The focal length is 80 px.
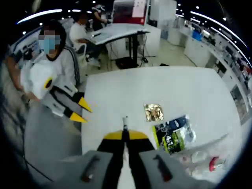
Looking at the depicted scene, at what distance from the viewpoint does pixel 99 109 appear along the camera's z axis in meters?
0.28

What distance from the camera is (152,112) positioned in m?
0.27

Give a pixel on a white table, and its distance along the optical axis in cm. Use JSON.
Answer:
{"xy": [118, 92], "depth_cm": 32.5}

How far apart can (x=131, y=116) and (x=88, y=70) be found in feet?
5.72

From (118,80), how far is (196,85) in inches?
16.87

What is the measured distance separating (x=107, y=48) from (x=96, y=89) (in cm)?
156.8

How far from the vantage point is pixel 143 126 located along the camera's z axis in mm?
242

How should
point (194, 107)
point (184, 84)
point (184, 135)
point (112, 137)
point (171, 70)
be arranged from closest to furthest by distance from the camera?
point (112, 137)
point (184, 135)
point (194, 107)
point (184, 84)
point (171, 70)

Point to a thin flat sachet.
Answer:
(125, 123)

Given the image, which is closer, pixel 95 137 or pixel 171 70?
pixel 95 137

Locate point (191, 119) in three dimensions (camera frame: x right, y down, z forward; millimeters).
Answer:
(255, 101, 232)

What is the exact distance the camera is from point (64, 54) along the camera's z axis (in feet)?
1.27

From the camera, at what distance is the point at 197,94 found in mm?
299

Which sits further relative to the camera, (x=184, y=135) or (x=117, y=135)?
(x=184, y=135)

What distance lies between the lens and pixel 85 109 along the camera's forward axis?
0.666 feet

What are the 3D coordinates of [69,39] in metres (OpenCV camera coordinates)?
(-0.951, -0.905, 0.908)

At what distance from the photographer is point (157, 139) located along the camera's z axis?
0.690 ft

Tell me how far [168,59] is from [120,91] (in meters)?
2.11

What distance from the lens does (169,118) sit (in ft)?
0.81

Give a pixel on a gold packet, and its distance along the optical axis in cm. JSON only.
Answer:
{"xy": [153, 112], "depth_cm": 26.7}
